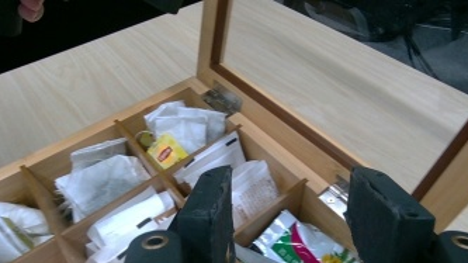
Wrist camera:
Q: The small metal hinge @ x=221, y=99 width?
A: 0.8 in.
